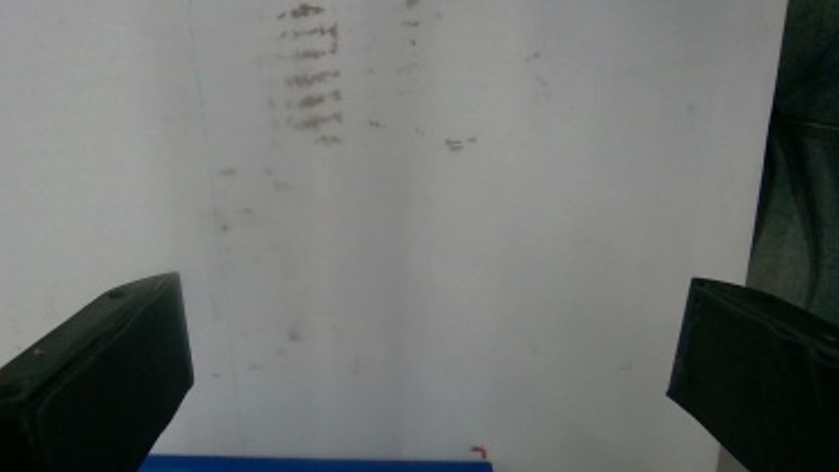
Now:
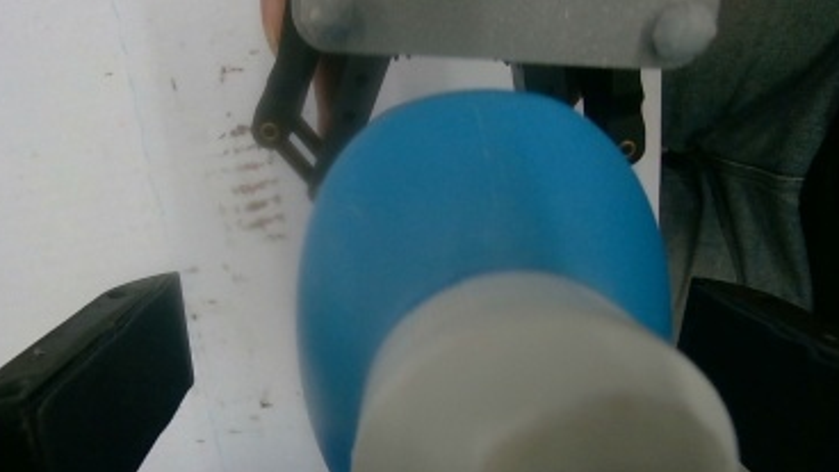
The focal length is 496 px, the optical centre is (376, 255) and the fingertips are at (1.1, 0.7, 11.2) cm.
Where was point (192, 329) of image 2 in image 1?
[221, 242]
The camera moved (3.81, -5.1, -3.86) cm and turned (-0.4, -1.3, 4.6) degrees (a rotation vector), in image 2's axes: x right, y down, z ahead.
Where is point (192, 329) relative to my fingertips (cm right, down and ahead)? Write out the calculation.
Match in image 1: (221, 242)
Lens distortion: small
Without the rotation = (221, 242) rotated by (0.4, 1.3, -4.6) degrees = (233, 251)
Shift in y = 251 - 329 = -78 px
Pixels from centre = 251 - 255 = -4 px
Depth = (focal length * move down - pixels from centre * move ahead) / shift = (496 * (-5.1) - (-4) * (-3.86)) / (-78) = (-2529.6 - 15.44) / (-78) = -2545.04 / (-78) = 32.6 cm
Right of the camera = (x - centre x) * depth / focal length = (192 - 376) * 32.6 / 496 = -12.1 cm
Down from the camera = (y - centre y) * depth / focal length = (329 - 255) * 32.6 / 496 = 4.9 cm
From the fingertips = (right, down, depth) - fingertips = (-12.1, 4.9, 32.6) - (1.1, 0.7, 11.2) = (-13.2, 4.2, 21.4) cm
Between the fingers? no
